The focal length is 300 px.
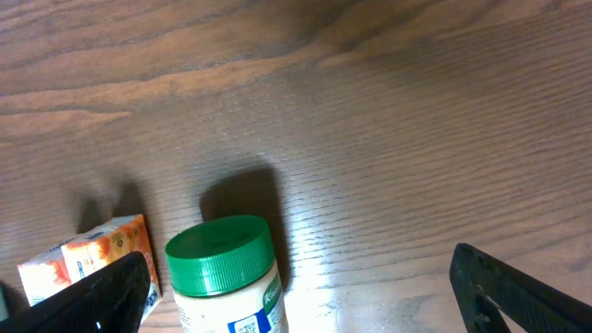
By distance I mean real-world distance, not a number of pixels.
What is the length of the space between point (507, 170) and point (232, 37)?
207 millimetres

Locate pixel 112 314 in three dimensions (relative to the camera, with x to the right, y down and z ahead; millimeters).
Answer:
(-50, 41, 81)

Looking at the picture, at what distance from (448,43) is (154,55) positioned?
19.6cm

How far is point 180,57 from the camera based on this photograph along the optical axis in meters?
0.205

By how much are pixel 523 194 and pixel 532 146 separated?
0.033m

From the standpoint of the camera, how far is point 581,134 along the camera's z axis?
0.196m

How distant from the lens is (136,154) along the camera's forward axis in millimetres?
220

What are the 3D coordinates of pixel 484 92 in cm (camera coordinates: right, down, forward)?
(12.5, -4.7, 19.5)

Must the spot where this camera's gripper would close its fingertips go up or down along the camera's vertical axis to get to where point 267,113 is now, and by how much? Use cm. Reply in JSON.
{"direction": "up", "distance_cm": 7.1}

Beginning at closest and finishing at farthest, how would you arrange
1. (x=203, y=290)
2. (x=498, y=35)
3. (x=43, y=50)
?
(x=203, y=290) < (x=498, y=35) < (x=43, y=50)

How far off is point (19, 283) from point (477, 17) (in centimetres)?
39.9

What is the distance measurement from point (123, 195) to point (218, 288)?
0.118 meters

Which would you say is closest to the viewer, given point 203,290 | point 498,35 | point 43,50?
point 203,290

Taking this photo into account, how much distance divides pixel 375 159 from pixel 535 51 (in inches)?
4.73

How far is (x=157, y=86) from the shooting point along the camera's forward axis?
21.0 centimetres

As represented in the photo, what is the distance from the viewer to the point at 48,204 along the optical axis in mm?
233

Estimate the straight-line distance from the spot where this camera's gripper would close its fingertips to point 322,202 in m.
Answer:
0.124

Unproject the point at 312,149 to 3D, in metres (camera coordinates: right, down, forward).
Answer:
(0.013, -0.011, 0.210)

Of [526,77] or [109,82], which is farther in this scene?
[109,82]

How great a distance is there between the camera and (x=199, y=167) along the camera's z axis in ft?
0.717

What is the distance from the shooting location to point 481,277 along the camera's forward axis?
80 mm

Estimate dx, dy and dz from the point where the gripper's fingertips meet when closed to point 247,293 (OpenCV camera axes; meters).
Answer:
(-0.025, 0.037, 0.072)

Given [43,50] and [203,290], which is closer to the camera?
[203,290]

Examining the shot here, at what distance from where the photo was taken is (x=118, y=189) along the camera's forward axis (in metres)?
0.226

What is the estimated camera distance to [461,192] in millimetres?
208

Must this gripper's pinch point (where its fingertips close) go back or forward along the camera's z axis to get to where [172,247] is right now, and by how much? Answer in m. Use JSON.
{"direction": "forward", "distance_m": 0.085}

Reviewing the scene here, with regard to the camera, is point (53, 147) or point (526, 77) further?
point (53, 147)
